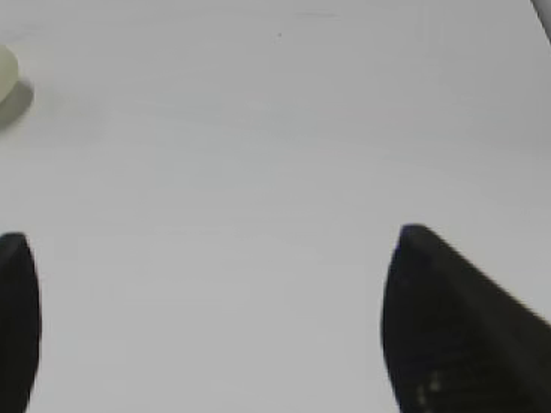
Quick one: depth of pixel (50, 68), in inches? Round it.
Close to 17 in.
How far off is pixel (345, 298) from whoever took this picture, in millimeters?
Pixel (345, 298) sits about 361 mm away.
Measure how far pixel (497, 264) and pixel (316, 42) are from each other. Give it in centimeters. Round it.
Roughly 17 cm.
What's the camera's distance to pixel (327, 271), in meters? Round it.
Approximately 0.37 m.
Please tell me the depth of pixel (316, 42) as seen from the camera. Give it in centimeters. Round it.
Maybe 45 cm.
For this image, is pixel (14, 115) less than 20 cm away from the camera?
no
